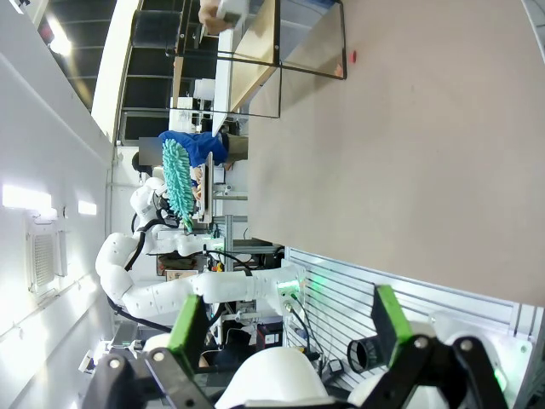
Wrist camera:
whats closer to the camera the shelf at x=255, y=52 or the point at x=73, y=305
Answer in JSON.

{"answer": "shelf at x=255, y=52"}

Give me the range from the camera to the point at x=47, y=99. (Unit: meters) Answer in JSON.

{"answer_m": 2.32}

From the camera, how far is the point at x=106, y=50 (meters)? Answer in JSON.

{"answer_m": 4.70}

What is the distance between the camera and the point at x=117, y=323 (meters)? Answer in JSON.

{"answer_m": 5.29}

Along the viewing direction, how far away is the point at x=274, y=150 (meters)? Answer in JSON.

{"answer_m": 1.00}

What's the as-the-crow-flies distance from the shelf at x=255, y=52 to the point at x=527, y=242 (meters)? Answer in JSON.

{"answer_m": 0.64}

